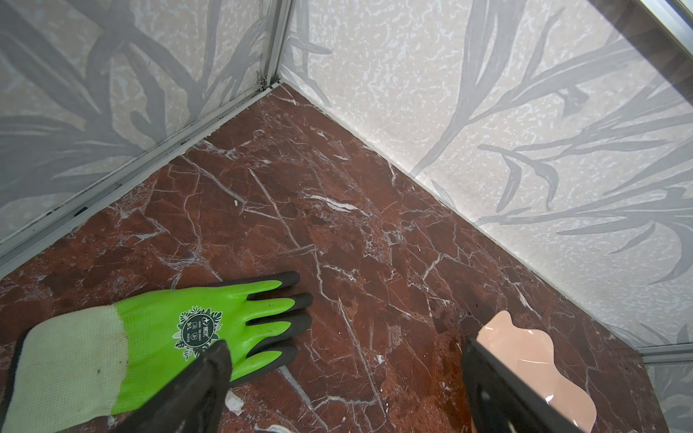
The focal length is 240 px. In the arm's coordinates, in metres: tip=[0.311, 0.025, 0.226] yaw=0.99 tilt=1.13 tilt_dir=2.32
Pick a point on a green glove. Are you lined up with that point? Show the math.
Green glove: pixel (99, 357)
Spot straight below the gripper: (250, 382)
Error right in the picture ≈ -0.126 m
Error up in the picture ≈ 0.015 m
Picture right, in the arm's axes = (cos(yaw), sin(yaw)) = (cos(0.99), sin(0.99)) = (0.549, 0.836)
Picture up, in the arm's axes = (-sin(yaw), cos(yaw)) = (-0.836, 0.549)
Move = error right × picture right + error up × picture up = -0.126 × (0.549, 0.836) + 0.015 × (-0.836, 0.549) = (-0.082, -0.097) m
New position = tip + move = (0.311, 0.025) + (-0.082, -0.097) = (0.229, -0.072) m
Length of the move = √((-0.082)² + (-0.097)²) = 0.127 m
Lined up (within 0.02 m)? 0.127 ≥ 0.02, so no
